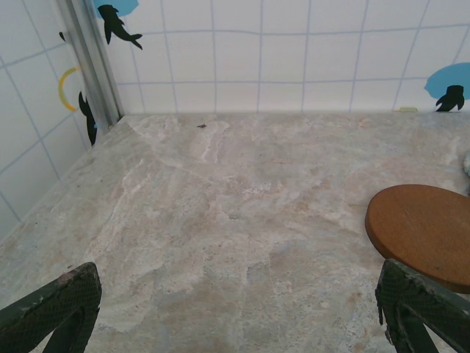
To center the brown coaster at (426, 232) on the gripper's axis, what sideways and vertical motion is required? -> right 6.0 inches, down 2.8 inches
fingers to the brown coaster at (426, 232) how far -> 8.1 inches
